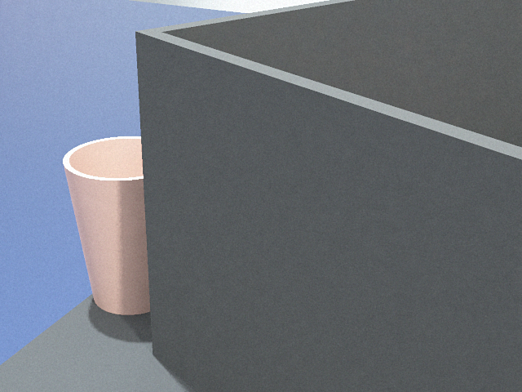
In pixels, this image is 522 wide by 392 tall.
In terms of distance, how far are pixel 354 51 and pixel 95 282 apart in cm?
19.3

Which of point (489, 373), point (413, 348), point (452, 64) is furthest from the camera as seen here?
point (452, 64)

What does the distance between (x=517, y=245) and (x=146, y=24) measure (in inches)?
203.84

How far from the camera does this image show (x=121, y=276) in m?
0.439

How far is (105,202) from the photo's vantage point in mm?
415

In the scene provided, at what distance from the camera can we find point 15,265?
7.528ft

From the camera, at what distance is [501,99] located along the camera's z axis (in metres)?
0.544

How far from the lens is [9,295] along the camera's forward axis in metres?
2.145

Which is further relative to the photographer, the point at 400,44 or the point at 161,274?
the point at 400,44

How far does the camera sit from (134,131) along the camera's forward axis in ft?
10.947

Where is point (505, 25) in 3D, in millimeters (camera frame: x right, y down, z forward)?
(159, -111, 518)

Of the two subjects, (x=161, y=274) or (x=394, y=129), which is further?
(x=161, y=274)

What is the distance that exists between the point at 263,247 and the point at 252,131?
48 mm

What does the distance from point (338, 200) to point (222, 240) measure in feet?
0.258

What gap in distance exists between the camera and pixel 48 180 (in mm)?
2857

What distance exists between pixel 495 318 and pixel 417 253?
32mm

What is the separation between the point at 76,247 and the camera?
7.868ft

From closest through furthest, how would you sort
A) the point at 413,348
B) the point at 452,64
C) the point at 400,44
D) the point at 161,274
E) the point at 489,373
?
the point at 489,373 → the point at 413,348 → the point at 161,274 → the point at 400,44 → the point at 452,64

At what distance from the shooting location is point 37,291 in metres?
2.165

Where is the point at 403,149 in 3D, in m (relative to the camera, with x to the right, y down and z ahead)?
(0.044, -0.014, 0.246)

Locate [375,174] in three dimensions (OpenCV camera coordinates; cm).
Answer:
(3.7, -0.7, 25.8)

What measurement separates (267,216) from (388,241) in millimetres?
62

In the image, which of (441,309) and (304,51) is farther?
(304,51)
